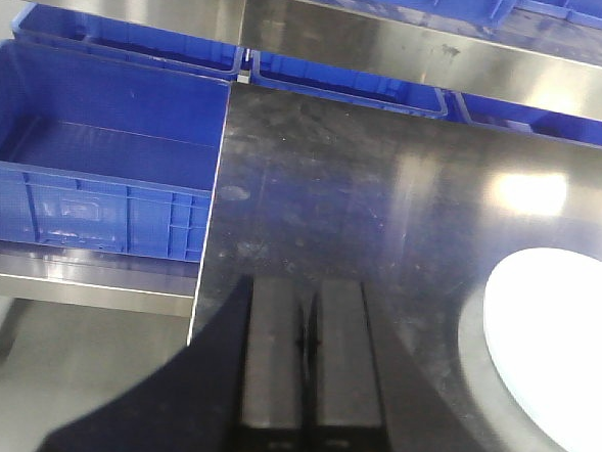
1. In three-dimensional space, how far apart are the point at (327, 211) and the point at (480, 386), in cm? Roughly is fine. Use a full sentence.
The point at (327, 211) and the point at (480, 386) sit about 17 cm from each other.
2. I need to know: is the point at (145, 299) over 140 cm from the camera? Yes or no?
no
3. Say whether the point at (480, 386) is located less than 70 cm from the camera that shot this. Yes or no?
yes
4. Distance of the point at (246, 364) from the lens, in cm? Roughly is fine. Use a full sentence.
Relative to the camera, the point at (246, 364) sits at a depth of 9 cm.
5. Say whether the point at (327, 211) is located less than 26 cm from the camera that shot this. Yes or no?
no
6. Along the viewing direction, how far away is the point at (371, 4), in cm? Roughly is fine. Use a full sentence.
Looking through the camera, the point at (371, 4) is about 48 cm away.
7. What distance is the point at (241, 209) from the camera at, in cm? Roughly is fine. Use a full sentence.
In camera coordinates, the point at (241, 209) has a depth of 40 cm.
